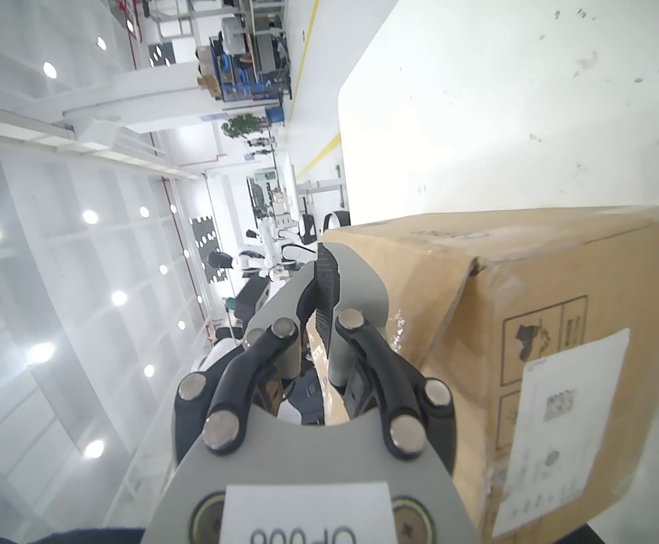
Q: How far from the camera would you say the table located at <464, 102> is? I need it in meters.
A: 0.262 m or so.
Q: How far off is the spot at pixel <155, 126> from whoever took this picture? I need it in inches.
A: Depth: 179.1 in.
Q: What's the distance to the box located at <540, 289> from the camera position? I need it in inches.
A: It's about 3.8 in away.
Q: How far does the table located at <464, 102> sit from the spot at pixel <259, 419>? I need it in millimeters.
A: Around 348 mm, point to point.
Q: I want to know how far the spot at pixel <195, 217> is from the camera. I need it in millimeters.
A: Maybe 6713 mm.
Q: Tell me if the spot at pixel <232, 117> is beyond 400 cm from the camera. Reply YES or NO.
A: YES
